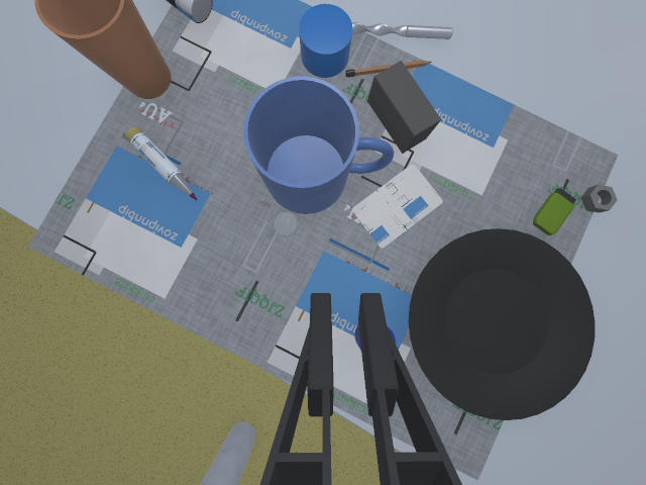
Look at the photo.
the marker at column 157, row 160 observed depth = 36 cm
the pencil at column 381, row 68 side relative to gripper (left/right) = right
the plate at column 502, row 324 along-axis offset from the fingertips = 15 cm
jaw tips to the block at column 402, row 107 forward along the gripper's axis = 26 cm
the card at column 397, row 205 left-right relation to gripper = right
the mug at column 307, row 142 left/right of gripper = left
